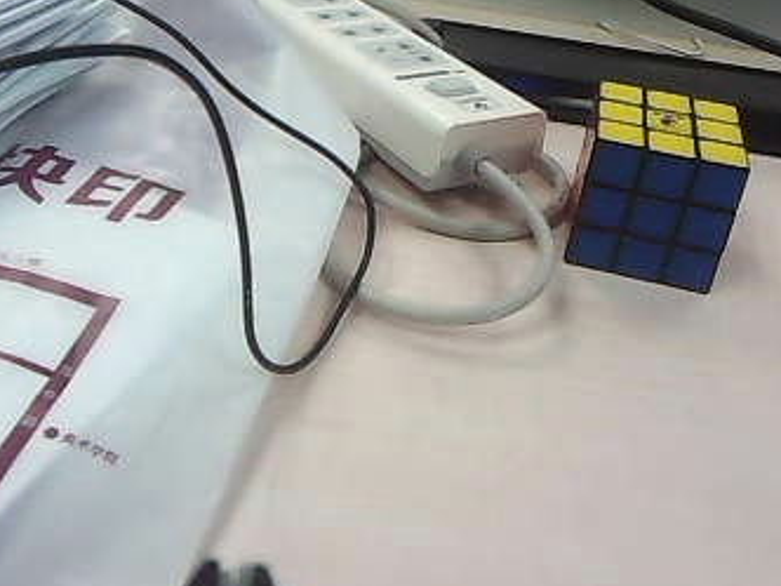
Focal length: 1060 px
Operator: If you rotated the image a half turn, which side of the white power strip would the colour cube at (664, 163) be on, right or left?
Robot: left
Operator: Which sits closer to the frame's left border: the colour cube at (664, 163) or the white power strip?
Robot: the white power strip
